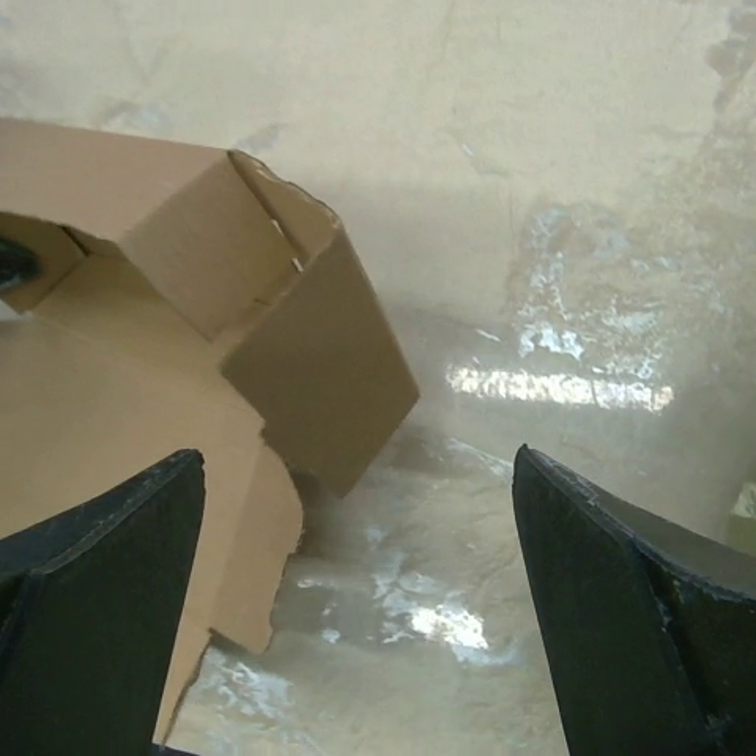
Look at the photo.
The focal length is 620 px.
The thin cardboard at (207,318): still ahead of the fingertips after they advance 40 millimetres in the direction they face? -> yes
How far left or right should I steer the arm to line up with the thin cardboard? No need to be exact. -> left 45 millimetres
